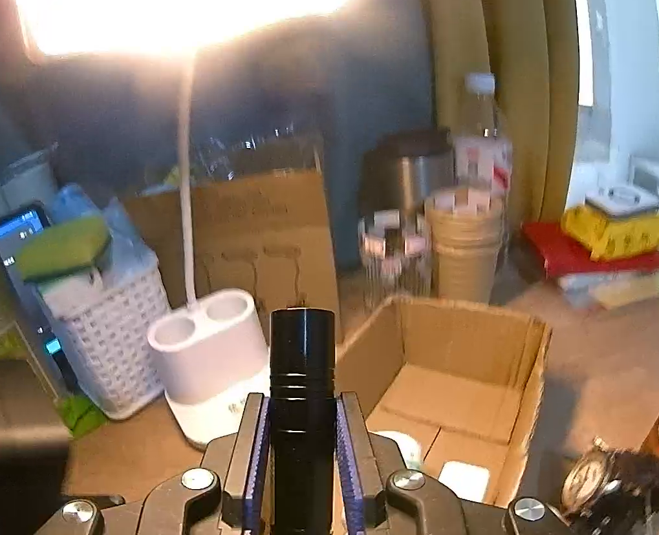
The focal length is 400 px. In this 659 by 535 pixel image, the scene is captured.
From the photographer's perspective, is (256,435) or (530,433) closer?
(256,435)

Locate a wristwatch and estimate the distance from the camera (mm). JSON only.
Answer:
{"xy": [603, 484], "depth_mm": 157}

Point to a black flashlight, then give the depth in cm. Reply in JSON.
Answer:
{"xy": [303, 431], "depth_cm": 10.6}

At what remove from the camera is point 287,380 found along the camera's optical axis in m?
0.111

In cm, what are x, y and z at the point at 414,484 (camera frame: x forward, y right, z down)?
(7.5, 1.9, 4.6)

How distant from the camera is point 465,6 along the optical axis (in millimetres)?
327

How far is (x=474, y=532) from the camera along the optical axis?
64 mm

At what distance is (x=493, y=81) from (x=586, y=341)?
10.65 inches

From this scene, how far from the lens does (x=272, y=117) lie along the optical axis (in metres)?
0.366

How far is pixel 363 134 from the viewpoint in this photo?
1.296ft

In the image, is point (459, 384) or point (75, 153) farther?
point (75, 153)

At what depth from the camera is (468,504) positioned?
0.073 m

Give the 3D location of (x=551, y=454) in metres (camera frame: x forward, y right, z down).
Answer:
(0.226, 0.159, 0.127)

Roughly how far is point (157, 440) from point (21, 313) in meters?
0.154

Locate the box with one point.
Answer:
(531, 367)

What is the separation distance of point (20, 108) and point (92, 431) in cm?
39.5

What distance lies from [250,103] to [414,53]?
174 millimetres

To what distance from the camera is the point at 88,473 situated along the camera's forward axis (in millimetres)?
246

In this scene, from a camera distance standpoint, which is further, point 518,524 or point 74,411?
point 74,411

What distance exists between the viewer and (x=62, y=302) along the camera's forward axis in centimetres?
23.7
